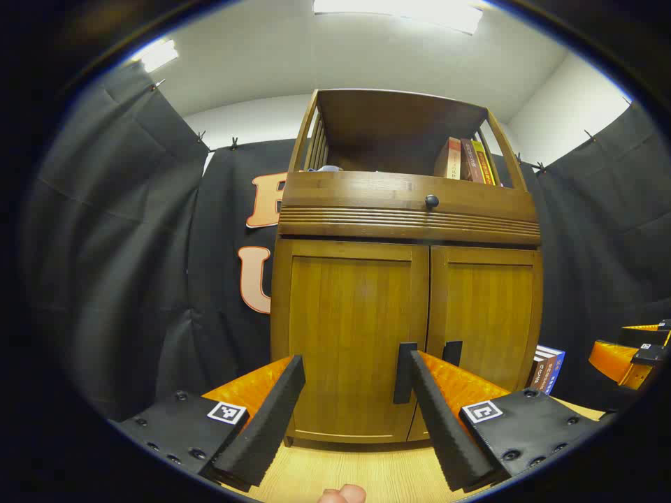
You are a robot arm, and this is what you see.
Input: Which object lies further away from the lens, the shoe cabinet @ (408, 279) or the point at (171, 225)?
Output: point at (171, 225)
Input: If I'm looking through this camera, how far away is the point at (199, 355) in cm?
Output: 79.9
Input: Compare the depth of the point at (282, 269) and the point at (220, 105). Which is farther?
Output: point at (220, 105)
Input: Depth to the point at (276, 307), please. Give it in cm.
Output: 41.2
